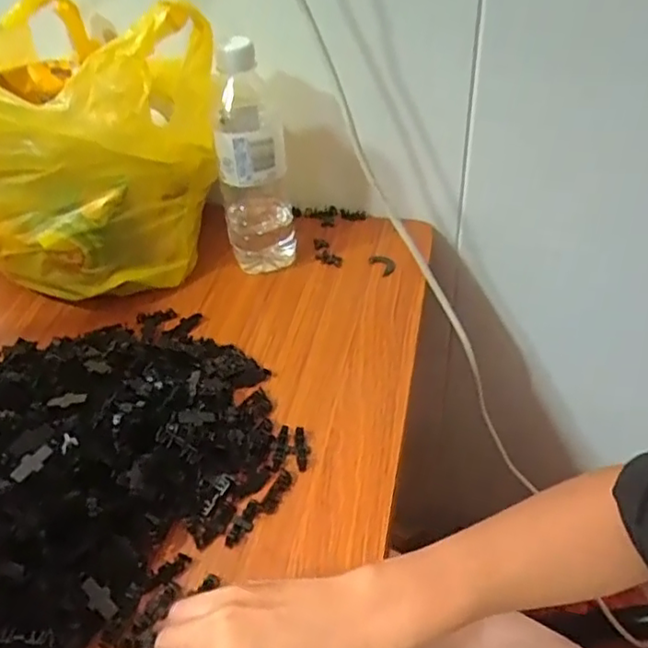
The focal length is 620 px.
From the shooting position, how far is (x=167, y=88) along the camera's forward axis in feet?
1.846

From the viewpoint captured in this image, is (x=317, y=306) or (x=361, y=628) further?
(x=317, y=306)

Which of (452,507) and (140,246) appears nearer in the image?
(140,246)

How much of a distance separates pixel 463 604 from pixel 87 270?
1.411 ft

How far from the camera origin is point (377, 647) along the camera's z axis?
0.305 metres

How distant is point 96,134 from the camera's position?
0.500 m

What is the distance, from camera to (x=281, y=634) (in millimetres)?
297

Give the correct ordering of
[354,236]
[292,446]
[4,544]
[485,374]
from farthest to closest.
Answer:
[485,374]
[354,236]
[292,446]
[4,544]

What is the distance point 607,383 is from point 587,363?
40 mm

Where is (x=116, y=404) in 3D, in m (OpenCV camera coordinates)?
(-0.145, 0.056, 0.437)

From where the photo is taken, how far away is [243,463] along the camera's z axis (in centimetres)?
45.0

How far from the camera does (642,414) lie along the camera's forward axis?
0.686 meters

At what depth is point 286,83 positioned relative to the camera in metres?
0.631

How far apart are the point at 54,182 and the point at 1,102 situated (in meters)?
0.084

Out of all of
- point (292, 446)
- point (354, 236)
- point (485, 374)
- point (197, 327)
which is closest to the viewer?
point (292, 446)

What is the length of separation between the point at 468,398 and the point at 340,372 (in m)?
0.293

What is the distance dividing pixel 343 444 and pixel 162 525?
14.1cm

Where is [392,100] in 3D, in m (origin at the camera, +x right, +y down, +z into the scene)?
(0.070, -0.227, 0.635)

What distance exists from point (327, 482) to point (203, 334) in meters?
0.195

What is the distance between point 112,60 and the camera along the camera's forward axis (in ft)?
1.532

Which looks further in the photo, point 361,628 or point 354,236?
point 354,236

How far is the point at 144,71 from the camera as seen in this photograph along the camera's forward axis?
47.3cm

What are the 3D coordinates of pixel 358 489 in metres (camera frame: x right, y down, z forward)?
(0.024, 0.116, 0.438)
